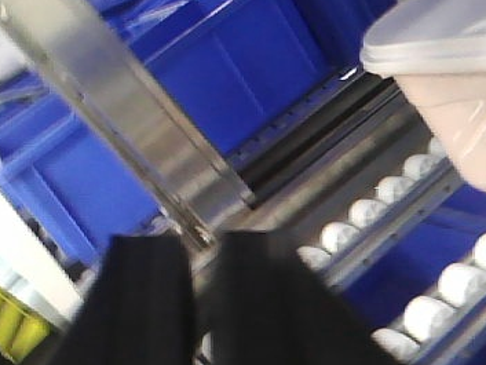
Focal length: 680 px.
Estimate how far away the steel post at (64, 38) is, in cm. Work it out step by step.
Physical span ~ 7.6 cm
Endpoints: (33, 68), (95, 10)
Span in the image = sqrt((95 - 33)**2 + (68 - 10)**2) = 85 px
Distance = focal length * physical span / span in the image = 680 * 7.6 / 85 = 60.8 cm
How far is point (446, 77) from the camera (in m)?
0.423
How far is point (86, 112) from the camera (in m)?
0.607
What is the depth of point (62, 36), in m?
0.590
